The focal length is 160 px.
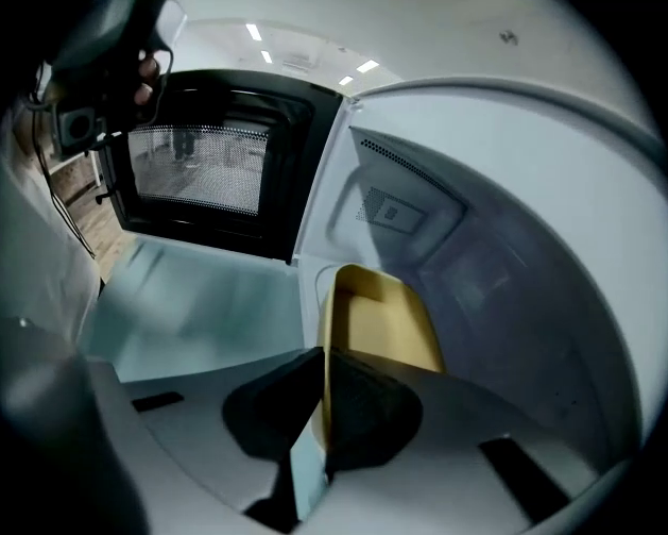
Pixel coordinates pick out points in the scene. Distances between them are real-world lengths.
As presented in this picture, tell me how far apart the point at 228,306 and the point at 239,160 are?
0.190 meters

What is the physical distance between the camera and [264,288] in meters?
0.226

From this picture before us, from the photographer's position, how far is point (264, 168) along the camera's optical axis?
16.9cm

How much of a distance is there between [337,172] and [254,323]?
0.694 feet

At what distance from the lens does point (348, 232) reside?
0.241 m

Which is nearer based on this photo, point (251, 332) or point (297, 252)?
point (251, 332)

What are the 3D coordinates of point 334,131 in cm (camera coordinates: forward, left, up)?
(13.5, -0.1, 13.9)

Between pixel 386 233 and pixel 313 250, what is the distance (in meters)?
0.125

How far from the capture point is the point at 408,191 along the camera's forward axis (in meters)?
0.205

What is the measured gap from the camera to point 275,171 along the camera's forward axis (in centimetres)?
17.0

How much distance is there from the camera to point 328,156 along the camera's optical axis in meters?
0.154

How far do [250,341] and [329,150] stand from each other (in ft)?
0.788

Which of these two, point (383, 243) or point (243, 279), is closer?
point (243, 279)

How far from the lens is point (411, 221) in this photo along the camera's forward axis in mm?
254

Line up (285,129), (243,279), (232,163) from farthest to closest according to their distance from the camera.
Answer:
(243,279)
(232,163)
(285,129)

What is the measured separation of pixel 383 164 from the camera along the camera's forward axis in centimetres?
16.4

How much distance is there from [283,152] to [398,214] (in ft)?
0.609

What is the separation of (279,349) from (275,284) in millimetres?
97

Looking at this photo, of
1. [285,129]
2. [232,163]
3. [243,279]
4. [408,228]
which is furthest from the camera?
[408,228]

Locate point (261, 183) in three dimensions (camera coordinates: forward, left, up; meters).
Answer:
(0.184, 0.093, 0.109)

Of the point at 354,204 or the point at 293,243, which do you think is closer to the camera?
the point at 354,204

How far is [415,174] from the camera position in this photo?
0.598 feet

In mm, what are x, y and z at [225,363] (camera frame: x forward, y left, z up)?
(150, 127, -112)
